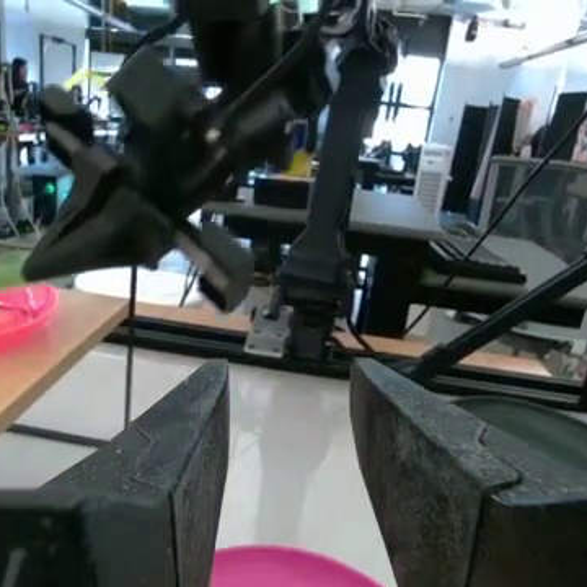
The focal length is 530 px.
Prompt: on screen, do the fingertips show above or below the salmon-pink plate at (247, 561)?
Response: above

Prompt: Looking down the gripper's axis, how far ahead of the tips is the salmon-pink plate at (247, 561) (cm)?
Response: 16.8 cm

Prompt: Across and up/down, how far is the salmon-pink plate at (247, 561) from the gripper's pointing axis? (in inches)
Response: 0.4 in to the left, 8.8 in down

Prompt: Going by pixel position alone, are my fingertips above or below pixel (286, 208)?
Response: below

